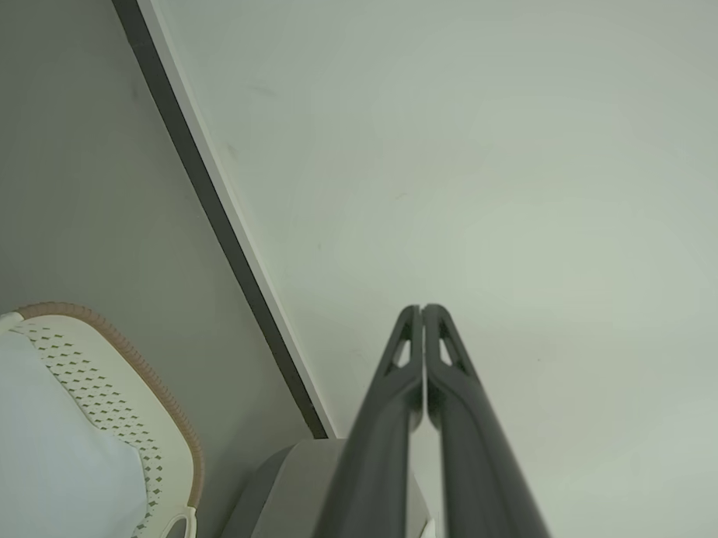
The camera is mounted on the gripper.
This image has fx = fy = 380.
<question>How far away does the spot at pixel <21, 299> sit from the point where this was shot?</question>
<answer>463 mm</answer>
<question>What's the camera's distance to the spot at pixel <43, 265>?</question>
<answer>490 mm</answer>
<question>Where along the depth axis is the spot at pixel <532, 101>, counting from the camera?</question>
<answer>551 mm</answer>
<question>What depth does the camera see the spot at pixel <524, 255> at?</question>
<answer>662 mm</answer>
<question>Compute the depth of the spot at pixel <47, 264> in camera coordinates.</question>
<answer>495 mm</answer>
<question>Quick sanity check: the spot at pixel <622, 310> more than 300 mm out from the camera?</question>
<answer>yes</answer>
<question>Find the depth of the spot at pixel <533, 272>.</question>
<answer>672 mm</answer>
